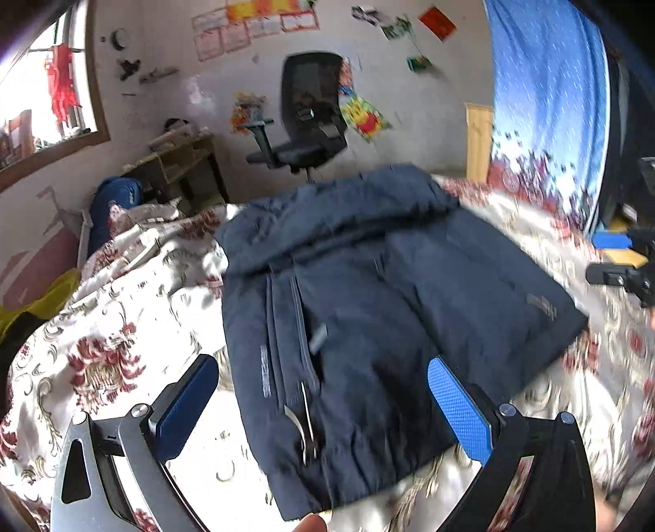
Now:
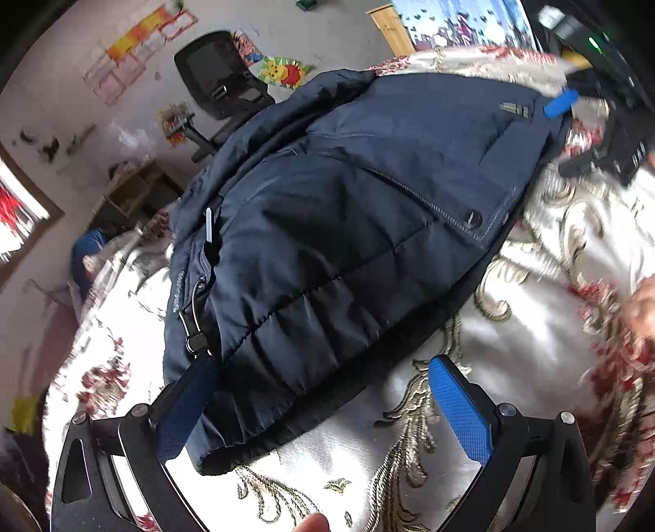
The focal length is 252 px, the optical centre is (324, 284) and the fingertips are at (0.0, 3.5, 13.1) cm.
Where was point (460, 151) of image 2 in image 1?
[495, 351]
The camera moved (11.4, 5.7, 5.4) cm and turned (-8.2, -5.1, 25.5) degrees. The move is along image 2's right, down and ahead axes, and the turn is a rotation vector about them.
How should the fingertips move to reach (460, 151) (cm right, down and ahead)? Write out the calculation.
Match in image 1: (495, 351)
Lens distortion: too large to triangulate
Estimated depth ≈ 17.5 cm
Right of the camera ≈ 12.0 cm
Down from the camera ≈ -11.7 cm
Offset = (right, down, depth) - fingertips = (12.0, -11.7, 17.5) - (0.0, 3.5, 13.1) = (12.0, -15.2, 4.4) cm
Would the fingertips close on that exact spot? no
